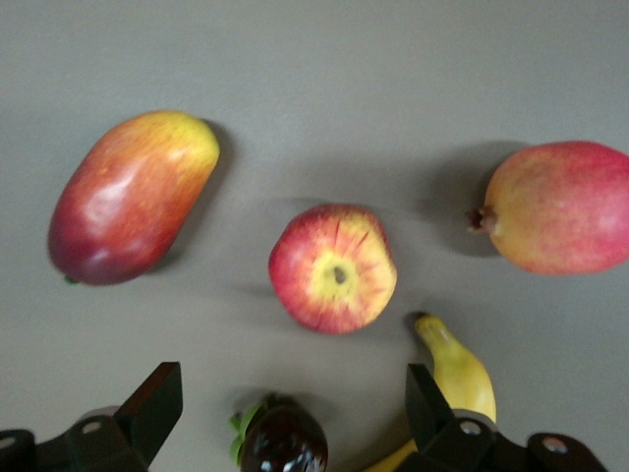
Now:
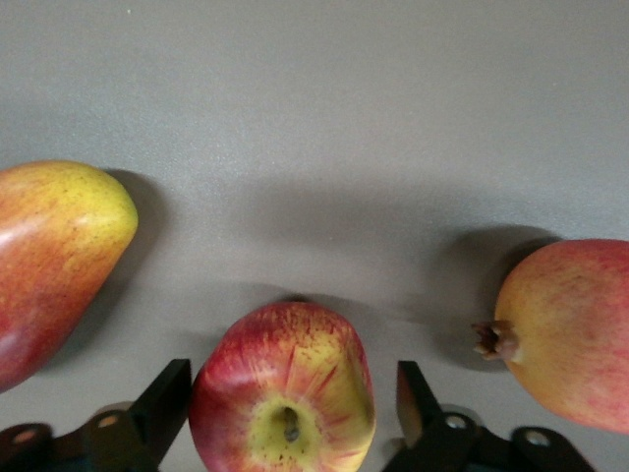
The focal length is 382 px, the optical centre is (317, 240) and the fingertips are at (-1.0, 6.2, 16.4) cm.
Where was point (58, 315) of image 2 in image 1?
[173, 217]
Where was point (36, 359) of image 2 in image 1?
[160, 250]
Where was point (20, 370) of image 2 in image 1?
[152, 255]
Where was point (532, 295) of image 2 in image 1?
[505, 182]
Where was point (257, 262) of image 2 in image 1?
[304, 182]
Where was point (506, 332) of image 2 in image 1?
[488, 212]
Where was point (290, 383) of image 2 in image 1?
[338, 243]
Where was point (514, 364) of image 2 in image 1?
[495, 236]
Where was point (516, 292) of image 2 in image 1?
[495, 183]
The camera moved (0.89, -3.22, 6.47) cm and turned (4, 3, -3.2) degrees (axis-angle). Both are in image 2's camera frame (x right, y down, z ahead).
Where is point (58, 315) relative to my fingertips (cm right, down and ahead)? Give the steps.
In image 1: (173, 217)
Lens distortion: small
Without the rotation = (173, 217) rotated by (-4, -3, 3.2) degrees = (151, 235)
Disparity in x = 151 - 58 = 93 px
Pixels from centre = 151 - 317 = -166 px
Depth = (focal length × move right - pixels from centre × move ahead) / disparity = (382 × 0.89 - (-166) × 6.47) / 93 = (339.98 - (-1074.02)) / 93 = 1414 / 93 = 15.2 cm
Right of the camera = (x - centre x) × depth / focal length = (58 - 317) × 15.2 / 382 = -10.3 cm
Down from the camera = (y - centre y) × depth / focal length = (315 - 240) × 15.2 / 382 = 3.0 cm
From the fingertips = (right, down, depth) - fingertips = (-10.3, 3.0, 15.2) - (-1.0, 6.2, 16.4) = (-9.3, -3.2, -1.2) cm
Is that point where the fingertips would close? no
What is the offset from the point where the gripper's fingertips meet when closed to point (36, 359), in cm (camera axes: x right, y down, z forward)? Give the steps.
In image 1: (160, 250)
Lens distortion: small
Without the rotation = (160, 250) rotated by (-4, -3, 3.2) degrees = (134, 268)
Disparity in x = 134 - 36 = 98 px
Pixels from centre = 134 - 317 = -183 px
Depth = (focal length × move right - pixels from centre × move ahead) / disparity = (382 × 0.89 - (-183) × 6.47) / 98 = (339.98 - (-1184.01)) / 98 = 1523.99 / 98 = 15.6 cm
Right of the camera = (x - centre x) × depth / focal length = (36 - 317) × 15.6 / 382 = -11.5 cm
Down from the camera = (y - centre y) × depth / focal length = (359 - 240) × 15.6 / 382 = 4.9 cm
From the fingertips = (right, down, depth) - fingertips = (-11.5, 4.9, 15.6) - (-1.0, 6.2, 16.4) = (-10.5, -1.3, -0.8) cm
Is that point where the fingertips would close? no
